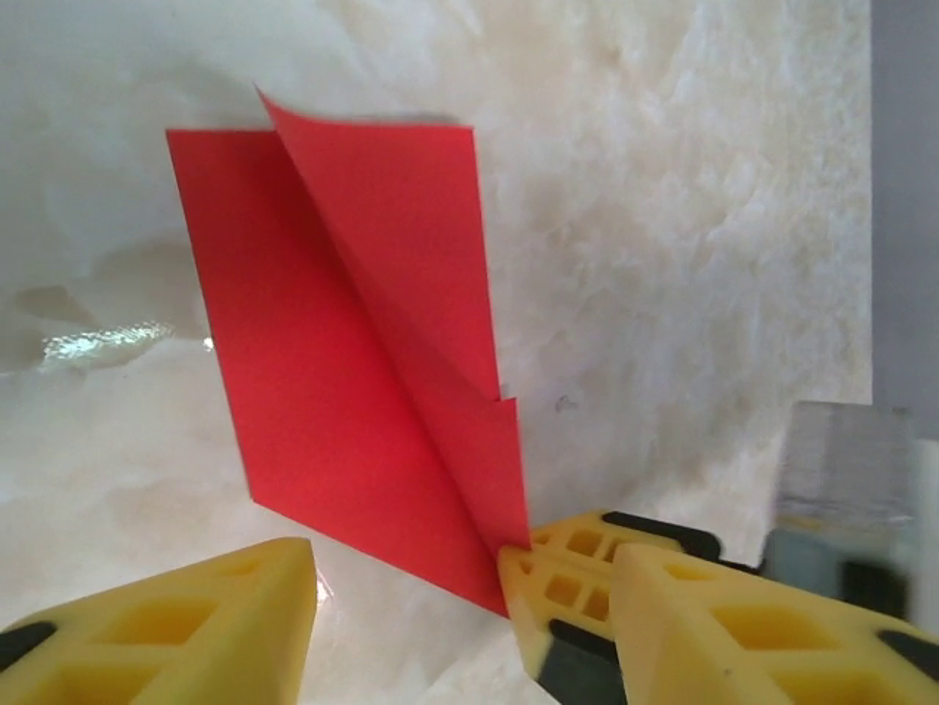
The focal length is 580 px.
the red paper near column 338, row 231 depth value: 6.5 in
